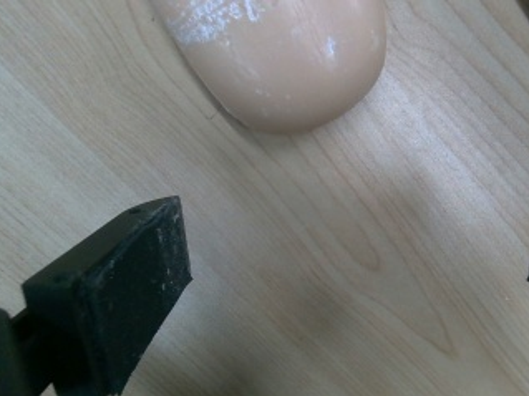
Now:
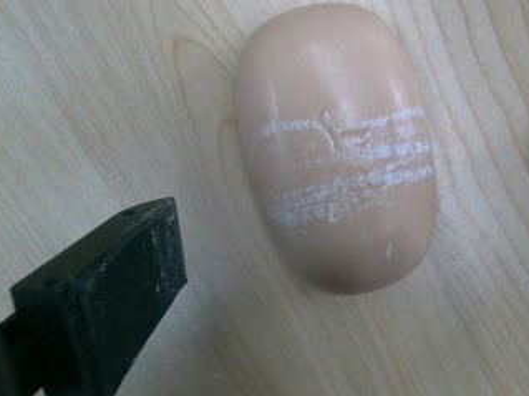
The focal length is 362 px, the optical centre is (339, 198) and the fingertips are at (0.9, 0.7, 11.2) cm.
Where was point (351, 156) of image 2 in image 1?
out of view
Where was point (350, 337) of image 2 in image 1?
[333, 196]
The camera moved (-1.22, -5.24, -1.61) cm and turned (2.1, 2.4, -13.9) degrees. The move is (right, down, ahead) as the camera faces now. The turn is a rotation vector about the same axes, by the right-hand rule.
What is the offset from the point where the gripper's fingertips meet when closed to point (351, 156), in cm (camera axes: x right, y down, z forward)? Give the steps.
Same point in image 1: out of view, so can't triangulate
Depth ≈ 10.3 cm
Right of the camera = (x - centre x) * depth / focal length = (351 - 339) * 10.3 / 362 = 0.3 cm
Down from the camera = (y - centre y) * depth / focal length = (156 - 198) * 10.3 / 362 = -1.2 cm
From the fingertips = (right, down, depth) - fingertips = (0.3, -1.2, 10.3) - (0.9, 0.7, 11.2) = (-0.6, -1.9, -0.9) cm
If I closed now, would that point be between the fingertips? no
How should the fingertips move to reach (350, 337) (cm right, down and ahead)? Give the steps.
Same point in image 1: (333, 196)
Lens distortion: small
With the camera's turn undone = (333, 196) rotated by (-2.1, -2.4, 13.9) degrees = (317, 206)
Disparity in y = 206 - 337 = -131 px
Pixels from centre = 206 - 198 = 8 px
Depth = (focal length * move down - pixels from centre * move ahead) / disparity = (362 * (-5.24) - 8 * (-1.61)) / (-131) = (-1896.88 - (-12.88)) / (-131) = -1884 / (-131) = 14.4 cm
Right of the camera = (x - centre x) * depth / focal length = (350 - 339) * 14.4 / 362 = 0.4 cm
Down from the camera = (y - centre y) * depth / focal length = (337 - 198) * 14.4 / 362 = 5.5 cm
From the fingertips = (right, down, depth) - fingertips = (0.4, 5.5, 14.4) - (0.9, 0.7, 11.2) = (-0.5, 4.8, 3.2) cm
If I closed now, would that point be between the fingertips? no
